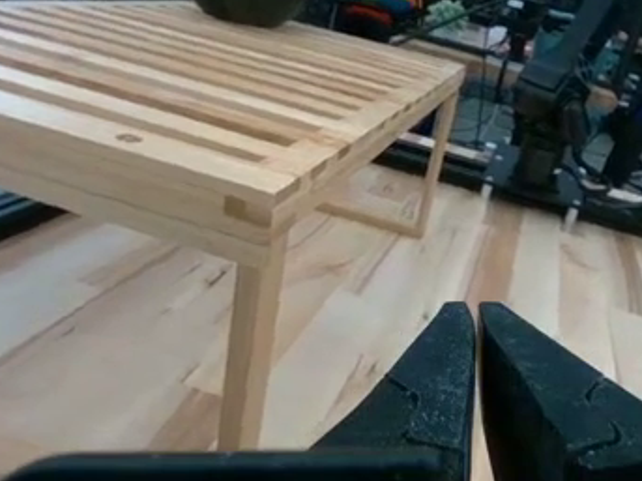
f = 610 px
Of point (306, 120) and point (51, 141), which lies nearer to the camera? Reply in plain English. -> Between point (306, 120) and point (51, 141), the one more in the foreground is point (51, 141).
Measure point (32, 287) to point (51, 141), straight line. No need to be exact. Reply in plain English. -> From point (32, 287) to point (51, 141) it is 25 cm.
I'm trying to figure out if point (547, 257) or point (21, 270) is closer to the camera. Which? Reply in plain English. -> From the camera's viewpoint, the closer of point (547, 257) and point (21, 270) is point (21, 270).
